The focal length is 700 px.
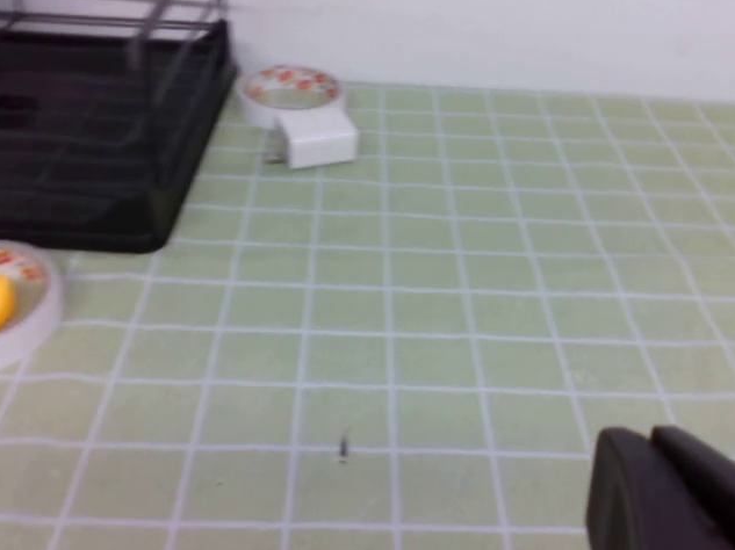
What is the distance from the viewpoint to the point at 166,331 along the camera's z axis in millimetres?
387

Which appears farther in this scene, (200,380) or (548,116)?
(548,116)

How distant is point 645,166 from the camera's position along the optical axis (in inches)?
21.95

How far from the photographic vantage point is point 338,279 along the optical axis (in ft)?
1.41

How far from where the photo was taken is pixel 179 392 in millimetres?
354

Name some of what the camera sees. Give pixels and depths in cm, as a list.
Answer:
- rack (101, 149): 47.5 cm

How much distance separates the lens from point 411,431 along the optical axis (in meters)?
0.34

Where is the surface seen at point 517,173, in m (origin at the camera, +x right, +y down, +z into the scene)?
(0.114, -0.077, 0.538)

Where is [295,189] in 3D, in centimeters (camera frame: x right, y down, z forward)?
(-5.1, -6.1, 50.2)

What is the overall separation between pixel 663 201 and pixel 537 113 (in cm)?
14.6

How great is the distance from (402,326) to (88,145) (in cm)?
25.6

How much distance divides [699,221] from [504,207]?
0.14 m

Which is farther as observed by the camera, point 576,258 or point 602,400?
point 576,258

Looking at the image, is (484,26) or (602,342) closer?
(602,342)

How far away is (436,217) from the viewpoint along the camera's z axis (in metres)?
0.49

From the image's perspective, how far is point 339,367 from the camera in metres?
0.37

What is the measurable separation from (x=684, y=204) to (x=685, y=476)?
0.47m

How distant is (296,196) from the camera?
49.6 cm
